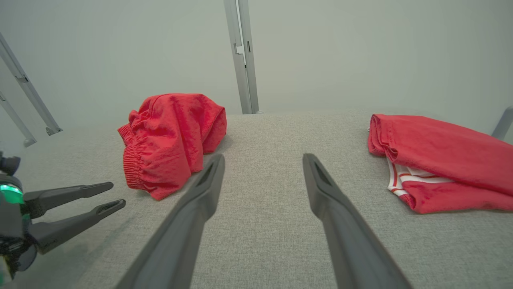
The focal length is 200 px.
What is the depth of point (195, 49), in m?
0.715
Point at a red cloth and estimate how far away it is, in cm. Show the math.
Pixel: (175, 129)
Edge pixels: (134, 188), (196, 94)
Apparent size = √((196 - 134)² + (188 - 94)²) = 113 px
Actual size ≈ 15.6 cm
Distance from the camera = focal length · actual size / apparent size = 200 · 15.6 / 113 = 27.6 cm
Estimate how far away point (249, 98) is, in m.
0.792
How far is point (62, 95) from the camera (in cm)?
89.8
